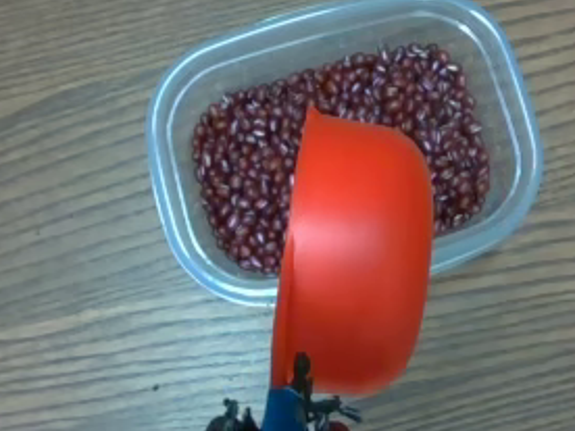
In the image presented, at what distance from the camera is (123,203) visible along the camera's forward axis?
14.02 inches

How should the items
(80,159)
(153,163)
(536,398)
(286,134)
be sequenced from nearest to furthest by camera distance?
(153,163) → (286,134) → (536,398) → (80,159)

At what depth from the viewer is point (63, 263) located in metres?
0.35

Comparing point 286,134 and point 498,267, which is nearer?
point 286,134

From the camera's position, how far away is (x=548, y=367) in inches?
13.07

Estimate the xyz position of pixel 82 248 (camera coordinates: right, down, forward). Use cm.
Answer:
(-10.6, 1.7, 35.4)

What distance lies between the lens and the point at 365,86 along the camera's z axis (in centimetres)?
31.7

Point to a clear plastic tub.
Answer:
[526,148]

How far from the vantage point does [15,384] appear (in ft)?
1.14

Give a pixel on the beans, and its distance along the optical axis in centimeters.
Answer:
(244, 167), 31.2 centimeters

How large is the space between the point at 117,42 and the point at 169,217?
13.7 cm

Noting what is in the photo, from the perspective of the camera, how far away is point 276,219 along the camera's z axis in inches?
12.00

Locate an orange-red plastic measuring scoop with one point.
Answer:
(357, 252)

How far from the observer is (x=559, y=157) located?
0.34m

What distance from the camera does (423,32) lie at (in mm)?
301

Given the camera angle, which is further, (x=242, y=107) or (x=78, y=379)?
(x=78, y=379)

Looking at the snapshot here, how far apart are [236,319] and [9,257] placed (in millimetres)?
124

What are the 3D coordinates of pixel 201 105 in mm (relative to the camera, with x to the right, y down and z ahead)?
(-38, -49, 298)

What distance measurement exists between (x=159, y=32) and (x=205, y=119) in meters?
0.09

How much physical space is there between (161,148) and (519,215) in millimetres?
149
